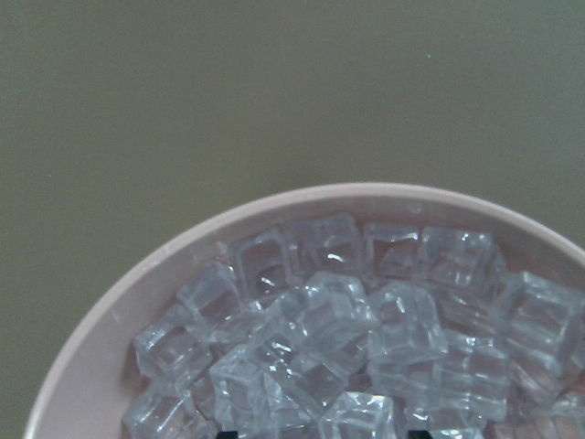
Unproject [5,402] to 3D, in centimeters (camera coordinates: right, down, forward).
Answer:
(-14.7, 9.3, 21.7)

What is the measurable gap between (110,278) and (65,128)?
0.255ft

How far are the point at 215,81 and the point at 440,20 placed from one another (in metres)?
0.113

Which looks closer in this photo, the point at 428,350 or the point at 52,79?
the point at 428,350

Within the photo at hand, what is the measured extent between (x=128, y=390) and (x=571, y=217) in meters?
0.217

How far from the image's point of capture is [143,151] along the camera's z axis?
21.1cm

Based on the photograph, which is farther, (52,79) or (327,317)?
(52,79)

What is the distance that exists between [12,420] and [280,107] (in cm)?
21.0

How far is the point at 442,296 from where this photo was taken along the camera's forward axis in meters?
0.152

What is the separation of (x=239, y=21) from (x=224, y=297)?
13.5cm

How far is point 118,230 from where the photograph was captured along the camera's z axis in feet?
0.697

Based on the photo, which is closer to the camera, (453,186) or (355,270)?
(355,270)

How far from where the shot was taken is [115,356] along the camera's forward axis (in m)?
0.148

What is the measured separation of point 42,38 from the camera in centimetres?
20.9

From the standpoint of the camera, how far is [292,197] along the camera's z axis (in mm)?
145

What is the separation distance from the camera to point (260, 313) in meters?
0.159

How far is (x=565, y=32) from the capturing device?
0.205 metres

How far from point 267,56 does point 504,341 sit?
16.1cm

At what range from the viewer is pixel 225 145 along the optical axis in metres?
0.210

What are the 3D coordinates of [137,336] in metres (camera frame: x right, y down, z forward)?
(-0.057, 0.042, 0.155)

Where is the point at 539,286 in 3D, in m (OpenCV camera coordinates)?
(0.077, 0.020, 0.133)
